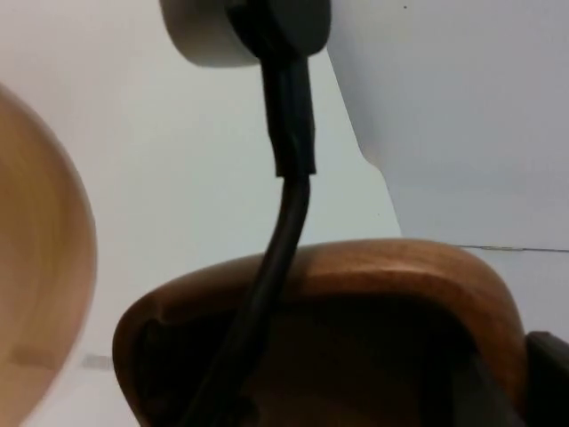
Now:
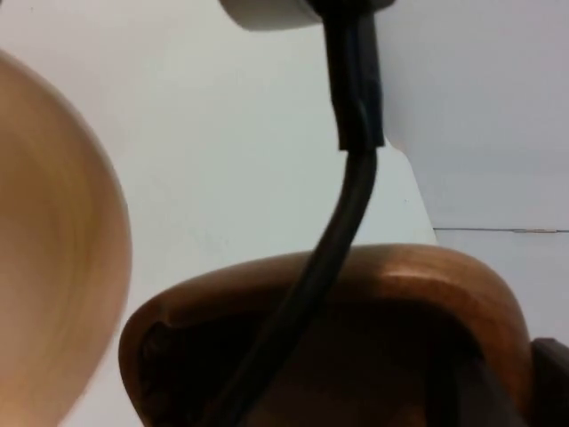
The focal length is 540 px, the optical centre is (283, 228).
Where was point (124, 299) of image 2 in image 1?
[91, 304]
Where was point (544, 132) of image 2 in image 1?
[511, 153]
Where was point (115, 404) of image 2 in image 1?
[78, 407]
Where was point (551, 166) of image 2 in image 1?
[518, 186]
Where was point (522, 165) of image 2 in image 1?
[490, 185]
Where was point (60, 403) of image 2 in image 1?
[23, 404]
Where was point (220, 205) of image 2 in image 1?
[191, 215]
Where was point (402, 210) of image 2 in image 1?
[376, 226]
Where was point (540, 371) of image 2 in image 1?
on the gripper
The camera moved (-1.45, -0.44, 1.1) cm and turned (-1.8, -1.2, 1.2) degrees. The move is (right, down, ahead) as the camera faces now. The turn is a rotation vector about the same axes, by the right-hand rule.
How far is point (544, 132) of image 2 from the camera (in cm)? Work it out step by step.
In image 1: (511, 153)
Lens distortion: small
Corrected for the turn = (511, 153) rotated by (1.8, 1.2, -1.2) degrees = (524, 130)
Parallax in x = 524 - 544 = -20 px
Pixels from centre = 524 - 283 = 241 px
Depth = (focal length * move right - pixels from centre * move ahead) / parallax = (540 * (-1.45) - 241 * 1.1) / (-20) = (-783 - 265.1) / (-20) = -1048.1 / (-20) = 52.4 cm
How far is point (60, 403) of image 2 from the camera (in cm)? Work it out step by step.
In image 1: (23, 404)
Lens distortion: small
Corrected for the turn = (23, 404) rotated by (1.8, 1.2, -1.2) degrees = (43, 389)
Parallax in x = 43 - 60 = -17 px
Pixels from centre = 43 - 283 = -240 px
Depth = (focal length * move right - pixels from centre * move ahead) / parallax = (540 * (-1.45) - (-240) * 1.1) / (-17) = (-783 - (-264)) / (-17) = -519 / (-17) = 30.5 cm
